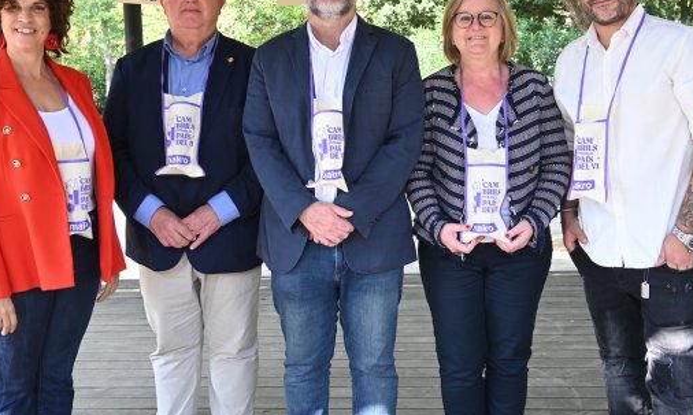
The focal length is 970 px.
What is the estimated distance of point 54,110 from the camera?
3.02 metres

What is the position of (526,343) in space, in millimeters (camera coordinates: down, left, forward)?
(437, -581, 3144)

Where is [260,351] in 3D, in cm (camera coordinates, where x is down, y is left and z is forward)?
(79, 47, 537)

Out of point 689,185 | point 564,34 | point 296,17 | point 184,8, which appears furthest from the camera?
point 296,17

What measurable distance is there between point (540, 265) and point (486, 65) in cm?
67

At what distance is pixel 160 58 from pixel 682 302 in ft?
6.30

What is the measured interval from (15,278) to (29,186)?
27 centimetres

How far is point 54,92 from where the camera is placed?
3071 mm

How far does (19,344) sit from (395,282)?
118 cm

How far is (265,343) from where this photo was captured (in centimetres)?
554

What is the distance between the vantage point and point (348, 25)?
314 centimetres

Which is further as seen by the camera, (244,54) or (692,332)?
(244,54)

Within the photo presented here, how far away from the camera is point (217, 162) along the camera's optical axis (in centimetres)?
337

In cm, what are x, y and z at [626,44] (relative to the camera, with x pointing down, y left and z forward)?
(-49, -85, 292)

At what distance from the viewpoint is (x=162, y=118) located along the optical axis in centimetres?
338

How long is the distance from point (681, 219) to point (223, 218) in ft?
4.88

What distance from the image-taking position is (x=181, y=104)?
3.33m

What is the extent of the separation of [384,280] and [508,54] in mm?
834

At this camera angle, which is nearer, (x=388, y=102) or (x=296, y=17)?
(x=388, y=102)

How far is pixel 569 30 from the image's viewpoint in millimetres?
19640

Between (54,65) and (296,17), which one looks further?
(296,17)

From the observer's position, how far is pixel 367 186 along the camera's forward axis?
3012 millimetres

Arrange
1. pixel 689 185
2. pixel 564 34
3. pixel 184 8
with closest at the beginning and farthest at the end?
pixel 689 185 < pixel 184 8 < pixel 564 34
